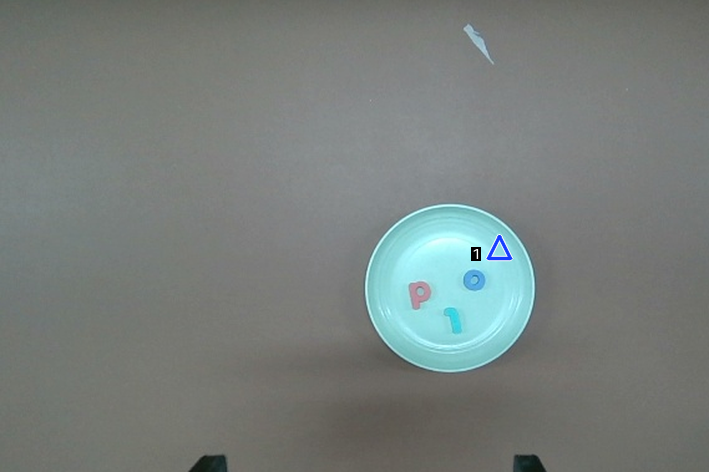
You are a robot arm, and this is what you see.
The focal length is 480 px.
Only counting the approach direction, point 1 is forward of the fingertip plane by sixteen inches.
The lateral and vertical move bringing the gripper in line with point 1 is five inches to the right and three inches up.
